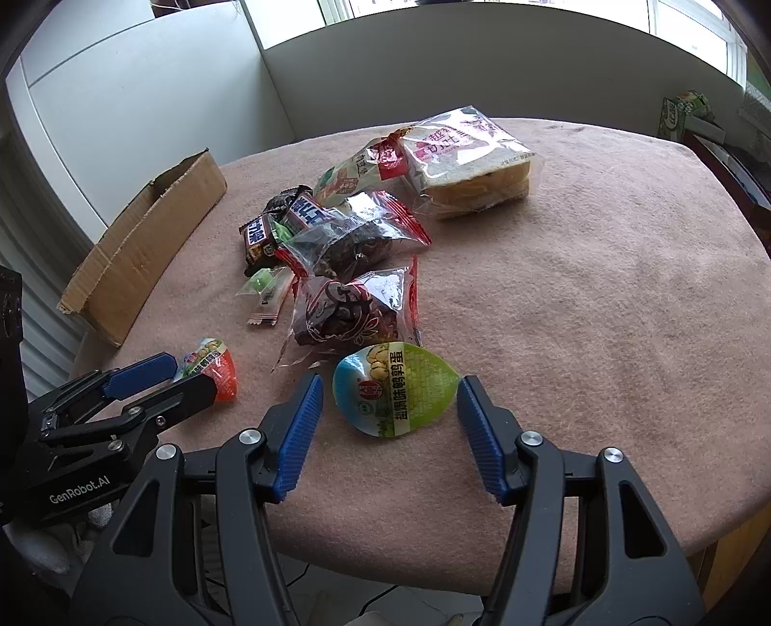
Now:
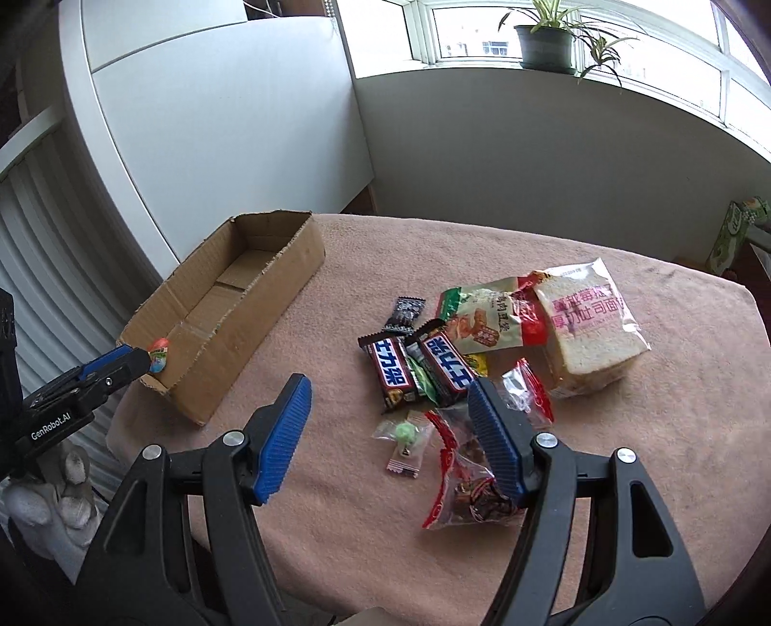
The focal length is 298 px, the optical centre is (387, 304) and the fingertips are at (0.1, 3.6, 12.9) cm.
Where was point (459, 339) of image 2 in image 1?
[324, 198]
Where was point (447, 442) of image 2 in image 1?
[298, 275]
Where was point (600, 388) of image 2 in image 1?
[486, 207]
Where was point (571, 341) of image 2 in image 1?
[433, 164]
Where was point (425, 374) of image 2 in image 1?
[286, 229]
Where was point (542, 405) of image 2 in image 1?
[409, 225]
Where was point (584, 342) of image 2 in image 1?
[449, 162]
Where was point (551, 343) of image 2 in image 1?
[412, 171]
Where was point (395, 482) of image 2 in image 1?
[256, 336]
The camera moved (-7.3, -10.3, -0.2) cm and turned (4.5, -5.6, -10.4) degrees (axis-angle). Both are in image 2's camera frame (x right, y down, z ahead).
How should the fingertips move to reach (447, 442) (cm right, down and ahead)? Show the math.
Match in image 1: (298, 275)
Lens distortion: too large to triangulate
Estimated depth ~ 18.0 cm
Right of the camera ~ 4.0 cm
Down from the camera ~ 9.2 cm
From the fingertips = (right, down, depth) - fingertips = (4.0, 9.2, 18.0) - (0.1, 3.6, 12.9) = (3.9, 5.6, 5.1) cm
Between the fingers? no
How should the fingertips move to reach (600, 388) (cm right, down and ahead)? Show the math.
Match in image 1: (486, 207)
Lens distortion: too large to triangulate
Estimated depth ~ 18.2 cm
Right of the camera ~ 16.7 cm
Down from the camera ~ 6.7 cm
From the fingertips = (right, down, depth) - fingertips = (16.7, 6.7, 18.2) - (0.1, 3.6, 12.9) = (16.6, 3.1, 5.3) cm
Between the fingers? no
